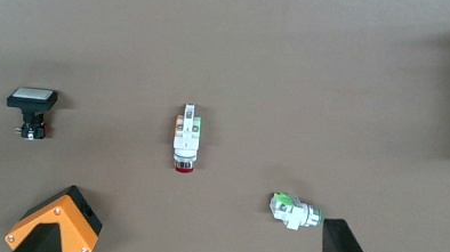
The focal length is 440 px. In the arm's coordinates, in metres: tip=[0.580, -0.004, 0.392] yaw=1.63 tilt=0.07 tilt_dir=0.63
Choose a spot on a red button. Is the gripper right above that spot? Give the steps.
Red button: pixel (185, 139)
Spot straight below the gripper: (202, 66)
Offset right in the image ≈ -0.022 m
Offset up in the image ≈ -0.084 m
Image right, in the arm's axes = (cos(yaw), sin(yaw)) = (cos(1.63), sin(1.63)) = (-0.059, 0.998)
Image up, in the arm's axes = (-sin(yaw), cos(yaw)) = (-0.998, -0.059)
Move = offset right * image right + offset up * image up = -0.022 * (-0.059, 0.998) + (-0.084) * (-0.998, -0.059) = (0.085, -0.017) m
New position = tip + move = (0.580, -0.004) + (0.085, -0.017) = (0.665, -0.021) m
Length of the move = sqrt(0.085^2 + (-0.017)^2) = 0.087 m
Lined up (within 0.02 m)? 0.087 >= 0.02, so no
